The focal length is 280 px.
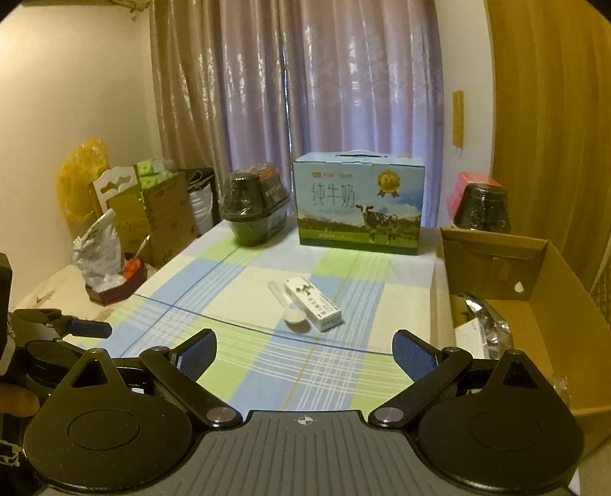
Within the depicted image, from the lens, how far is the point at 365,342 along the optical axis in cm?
39.8

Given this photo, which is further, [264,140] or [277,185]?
[264,140]

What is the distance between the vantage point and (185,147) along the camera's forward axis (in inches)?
69.29

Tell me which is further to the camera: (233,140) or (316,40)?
(233,140)

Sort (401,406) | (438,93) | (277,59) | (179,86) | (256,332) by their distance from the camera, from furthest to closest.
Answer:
(179,86), (277,59), (438,93), (256,332), (401,406)

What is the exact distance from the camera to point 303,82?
132.4cm

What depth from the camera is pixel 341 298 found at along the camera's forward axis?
0.493m

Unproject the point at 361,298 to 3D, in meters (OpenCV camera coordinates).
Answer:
(0.101, 0.060, 0.488)

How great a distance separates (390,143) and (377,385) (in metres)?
1.325

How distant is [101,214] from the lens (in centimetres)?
123.3

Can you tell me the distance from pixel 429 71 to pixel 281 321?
1.371 m

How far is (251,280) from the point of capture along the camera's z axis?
563 mm

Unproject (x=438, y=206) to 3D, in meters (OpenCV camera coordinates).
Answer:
(0.721, -0.302, 1.397)

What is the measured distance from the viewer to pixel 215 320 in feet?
1.532

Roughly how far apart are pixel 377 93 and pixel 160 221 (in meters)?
1.245

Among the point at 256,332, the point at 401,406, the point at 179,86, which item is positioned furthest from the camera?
the point at 179,86

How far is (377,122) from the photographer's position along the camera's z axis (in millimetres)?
1296

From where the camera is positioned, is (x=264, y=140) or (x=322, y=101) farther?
(x=264, y=140)

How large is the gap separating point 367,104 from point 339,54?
0.320 meters

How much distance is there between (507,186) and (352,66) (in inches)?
41.56

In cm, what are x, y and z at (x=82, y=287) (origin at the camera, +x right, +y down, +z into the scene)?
(-107.7, 11.6, 108.3)

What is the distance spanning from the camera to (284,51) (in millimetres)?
1214

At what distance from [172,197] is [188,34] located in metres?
1.157
